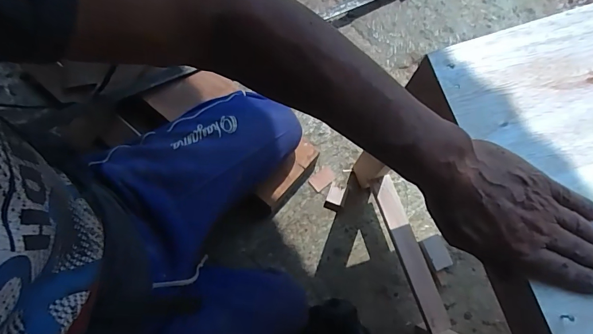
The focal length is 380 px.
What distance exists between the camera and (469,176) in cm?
31.5

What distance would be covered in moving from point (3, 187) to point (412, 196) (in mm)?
736

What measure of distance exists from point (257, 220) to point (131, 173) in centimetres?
31.9

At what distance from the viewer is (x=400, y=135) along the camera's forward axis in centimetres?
30.0

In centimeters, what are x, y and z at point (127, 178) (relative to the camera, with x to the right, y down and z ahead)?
(-23.9, 1.6, 54.2)

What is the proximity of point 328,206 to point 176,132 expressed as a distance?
14.29 inches

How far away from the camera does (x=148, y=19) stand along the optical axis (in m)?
0.244

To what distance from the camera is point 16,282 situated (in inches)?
9.59

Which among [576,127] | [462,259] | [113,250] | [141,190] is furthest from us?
[462,259]

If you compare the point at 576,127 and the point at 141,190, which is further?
the point at 141,190

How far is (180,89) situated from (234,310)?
1.529ft

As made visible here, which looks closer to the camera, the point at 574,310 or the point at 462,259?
the point at 574,310

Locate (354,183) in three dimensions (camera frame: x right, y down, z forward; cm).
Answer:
(12.4, 3.5, 82.8)

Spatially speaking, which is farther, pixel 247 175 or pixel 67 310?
pixel 247 175

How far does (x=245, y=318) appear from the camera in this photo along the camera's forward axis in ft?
1.986

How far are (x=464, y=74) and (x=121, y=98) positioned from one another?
0.668m

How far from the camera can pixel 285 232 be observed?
80.6cm

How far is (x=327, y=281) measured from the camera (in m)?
0.788

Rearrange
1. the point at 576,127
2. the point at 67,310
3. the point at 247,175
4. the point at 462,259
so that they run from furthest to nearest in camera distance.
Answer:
the point at 462,259
the point at 247,175
the point at 576,127
the point at 67,310

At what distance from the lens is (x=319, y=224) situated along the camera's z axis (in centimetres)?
81.2

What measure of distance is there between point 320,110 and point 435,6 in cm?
78.0

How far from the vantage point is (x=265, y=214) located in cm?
81.1

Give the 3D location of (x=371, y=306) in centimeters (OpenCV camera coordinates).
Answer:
(15.2, 28.3, 77.9)
